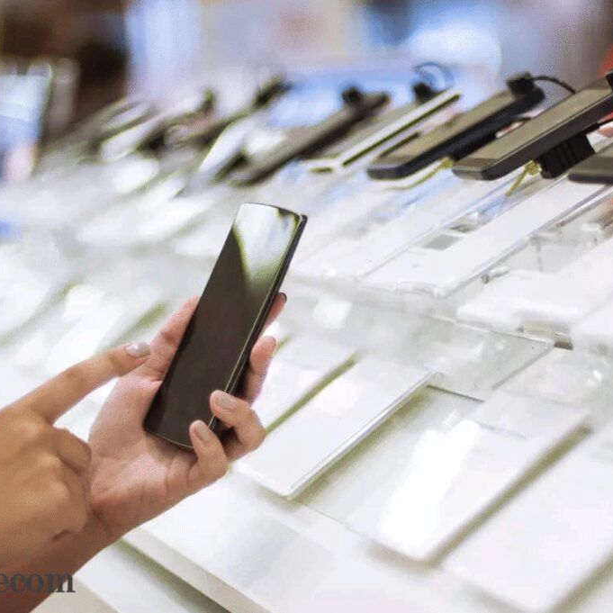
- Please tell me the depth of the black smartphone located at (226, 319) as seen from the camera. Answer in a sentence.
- Its depth is about 76.9 cm.
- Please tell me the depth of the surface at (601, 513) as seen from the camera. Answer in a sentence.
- Its depth is about 63.8 cm.
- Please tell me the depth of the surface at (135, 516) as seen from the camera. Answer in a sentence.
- Its depth is about 74.5 cm.
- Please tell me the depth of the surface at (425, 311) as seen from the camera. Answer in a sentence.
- Its depth is about 85.1 cm.
